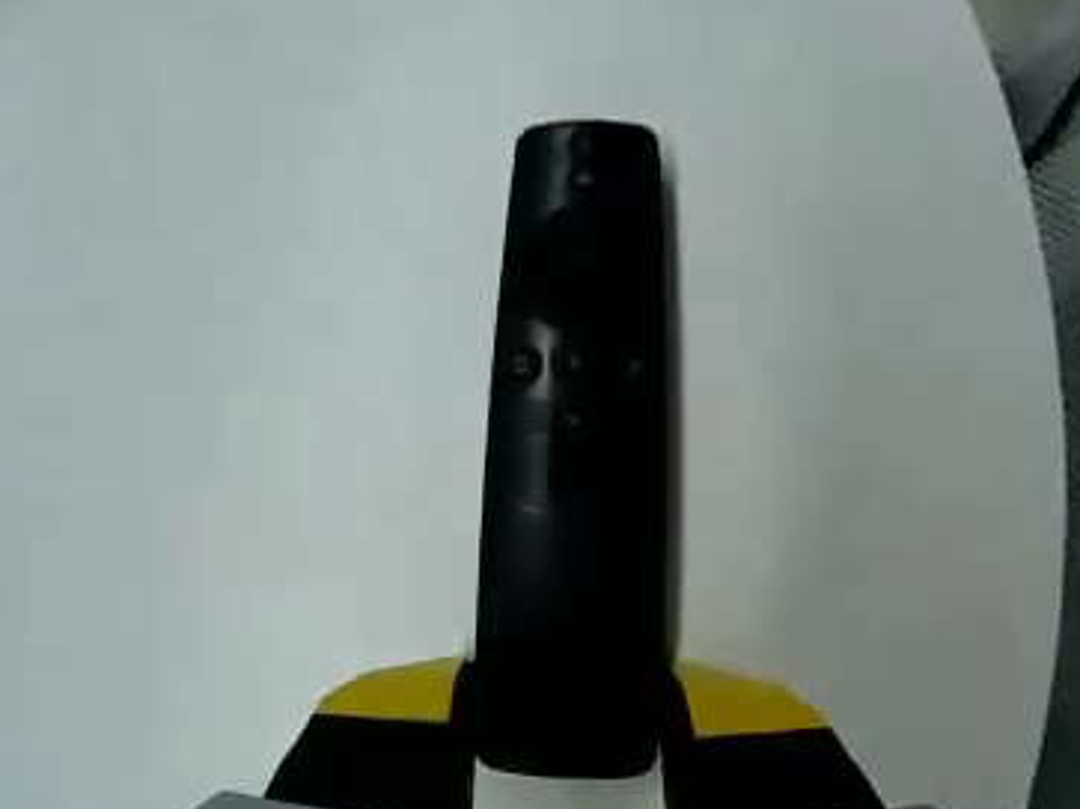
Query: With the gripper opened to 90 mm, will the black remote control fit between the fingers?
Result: yes
